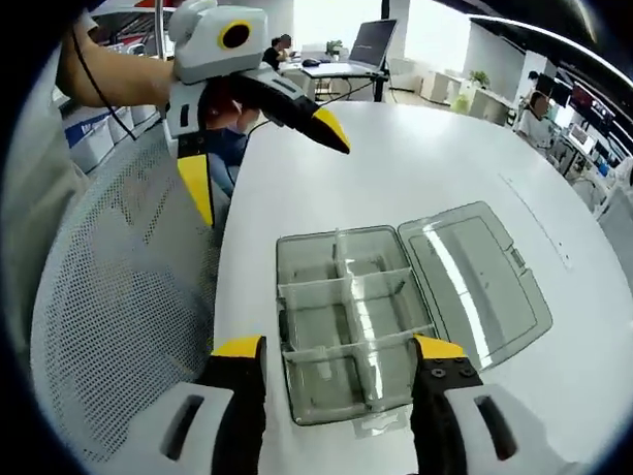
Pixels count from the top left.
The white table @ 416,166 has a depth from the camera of 367 mm.
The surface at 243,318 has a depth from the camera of 202 mm.
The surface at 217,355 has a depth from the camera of 80 mm.
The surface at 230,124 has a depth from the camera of 194 mm.
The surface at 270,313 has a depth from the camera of 205 mm.
